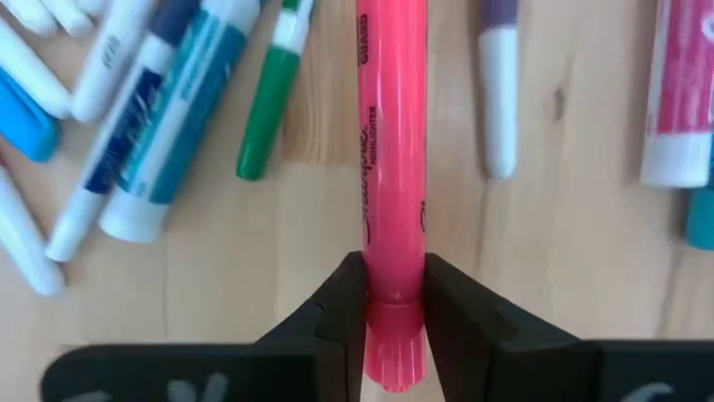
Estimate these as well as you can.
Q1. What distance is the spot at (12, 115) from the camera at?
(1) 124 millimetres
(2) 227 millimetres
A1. (1)

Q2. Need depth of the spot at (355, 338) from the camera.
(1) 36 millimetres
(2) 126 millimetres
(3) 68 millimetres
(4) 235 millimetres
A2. (3)

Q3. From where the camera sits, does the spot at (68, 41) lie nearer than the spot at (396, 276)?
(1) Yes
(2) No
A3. (2)

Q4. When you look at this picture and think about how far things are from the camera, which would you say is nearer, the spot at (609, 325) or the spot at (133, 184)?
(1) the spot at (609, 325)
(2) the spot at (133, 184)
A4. (2)

